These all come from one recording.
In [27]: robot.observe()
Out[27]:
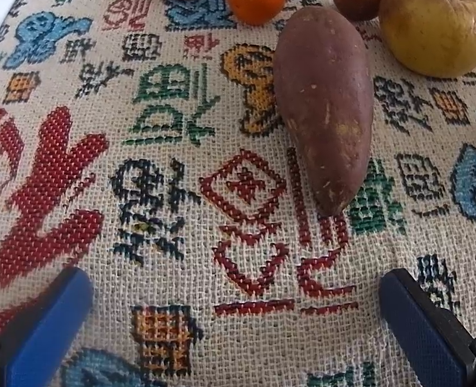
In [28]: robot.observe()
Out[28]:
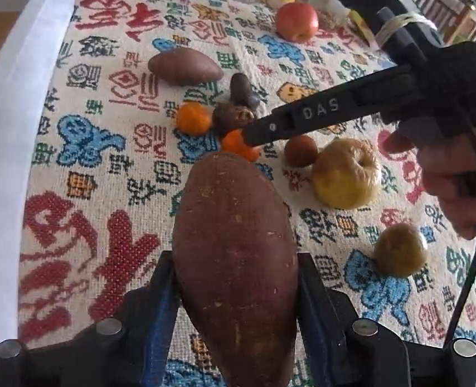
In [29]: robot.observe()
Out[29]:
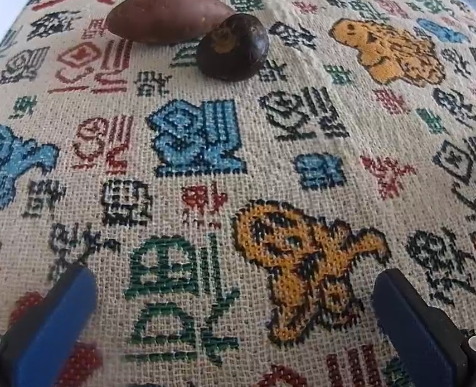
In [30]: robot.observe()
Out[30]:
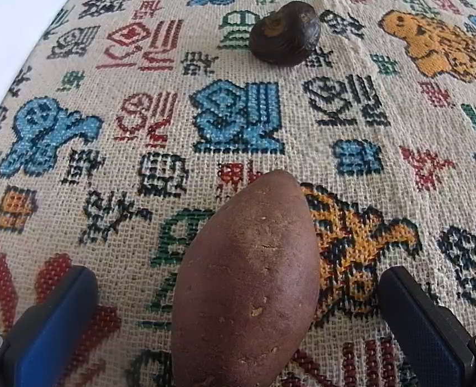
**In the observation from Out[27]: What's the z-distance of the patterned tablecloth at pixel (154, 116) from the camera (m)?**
about 0.144 m

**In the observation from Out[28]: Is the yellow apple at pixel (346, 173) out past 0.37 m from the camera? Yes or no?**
no

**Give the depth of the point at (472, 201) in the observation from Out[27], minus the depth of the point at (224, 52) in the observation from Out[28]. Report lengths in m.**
-0.288 m

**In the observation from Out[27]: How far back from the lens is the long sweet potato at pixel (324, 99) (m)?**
about 0.112 m

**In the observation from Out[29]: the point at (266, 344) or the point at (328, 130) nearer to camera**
the point at (266, 344)

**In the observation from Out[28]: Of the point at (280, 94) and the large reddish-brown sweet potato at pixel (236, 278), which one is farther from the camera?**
the point at (280, 94)

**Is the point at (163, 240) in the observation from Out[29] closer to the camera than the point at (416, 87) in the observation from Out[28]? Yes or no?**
yes

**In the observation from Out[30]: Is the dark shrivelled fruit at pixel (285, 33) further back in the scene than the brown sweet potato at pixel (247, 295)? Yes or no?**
yes

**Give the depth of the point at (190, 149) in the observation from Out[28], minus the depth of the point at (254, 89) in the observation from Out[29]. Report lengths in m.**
0.116 m

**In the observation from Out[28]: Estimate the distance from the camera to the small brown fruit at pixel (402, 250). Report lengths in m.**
about 0.260 m

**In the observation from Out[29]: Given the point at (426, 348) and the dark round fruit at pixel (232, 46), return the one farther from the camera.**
the dark round fruit at pixel (232, 46)

